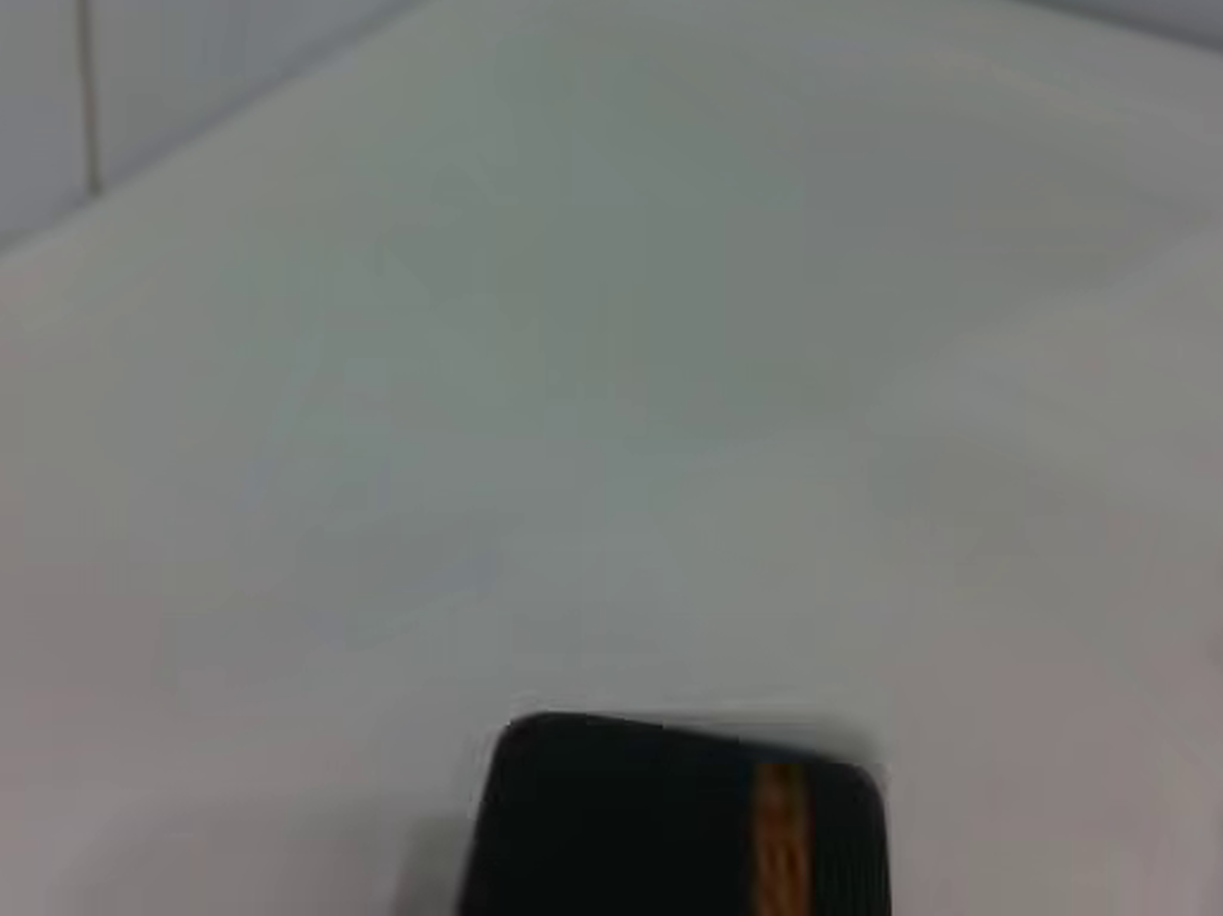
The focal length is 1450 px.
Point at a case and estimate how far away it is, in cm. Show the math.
Pixel: (654, 821)
Endpoints: (477, 814), (885, 814)
Size in the image = 885 − 477 = 408 px
Physical size ≈ 6.9 cm
Distance from the camera = focal length × physical size ÷ size in the image = 1450 × 6.9 ÷ 408 = 24.5 cm
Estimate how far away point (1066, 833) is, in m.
0.257
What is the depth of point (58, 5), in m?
0.356
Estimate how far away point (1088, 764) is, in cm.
27.0
